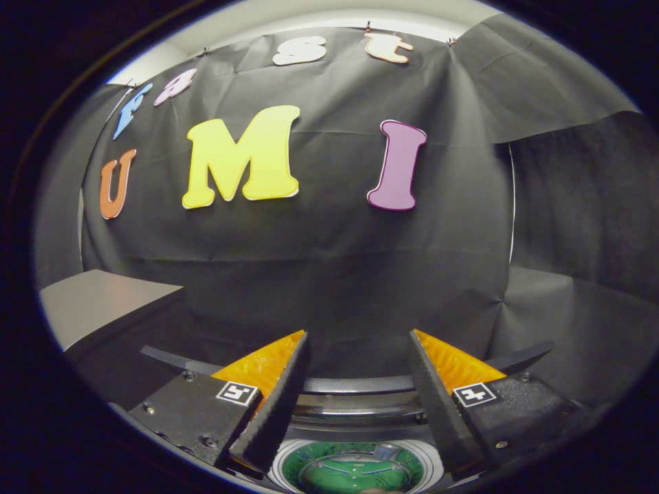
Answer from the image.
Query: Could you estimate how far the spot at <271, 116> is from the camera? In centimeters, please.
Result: 50.6 cm.
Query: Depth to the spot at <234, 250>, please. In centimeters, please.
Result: 57.9 cm.
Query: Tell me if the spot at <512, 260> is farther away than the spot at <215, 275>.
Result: No.
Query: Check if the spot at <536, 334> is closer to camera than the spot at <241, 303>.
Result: Yes.
